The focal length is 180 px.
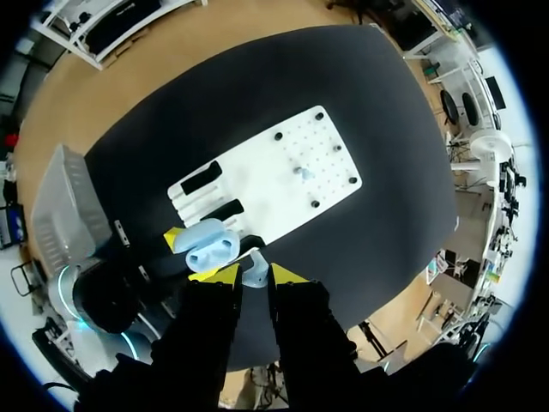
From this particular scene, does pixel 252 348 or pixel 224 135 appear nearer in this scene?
pixel 224 135

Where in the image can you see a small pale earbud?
(255, 274)

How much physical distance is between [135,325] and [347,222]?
1.803 feet

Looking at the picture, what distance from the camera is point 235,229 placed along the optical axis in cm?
28.1

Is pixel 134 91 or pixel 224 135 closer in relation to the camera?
pixel 224 135

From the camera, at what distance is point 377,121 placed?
0.941 ft

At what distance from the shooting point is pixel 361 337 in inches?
32.57

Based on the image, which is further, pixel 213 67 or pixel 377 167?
pixel 377 167

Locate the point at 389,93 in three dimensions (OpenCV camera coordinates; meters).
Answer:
(0.288, -0.242, 0.283)

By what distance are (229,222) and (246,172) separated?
8.3 centimetres

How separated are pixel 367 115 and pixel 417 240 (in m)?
0.322

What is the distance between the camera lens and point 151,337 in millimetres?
296

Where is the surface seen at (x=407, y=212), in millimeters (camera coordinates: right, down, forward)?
(323, 26, 310)

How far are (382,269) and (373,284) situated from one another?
1.51 inches

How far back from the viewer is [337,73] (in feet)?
0.896

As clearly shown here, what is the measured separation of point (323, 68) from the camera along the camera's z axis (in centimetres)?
27.1

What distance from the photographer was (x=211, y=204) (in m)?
0.276

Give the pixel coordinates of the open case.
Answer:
[206,245]

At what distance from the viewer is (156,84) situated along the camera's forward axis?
3.046 ft
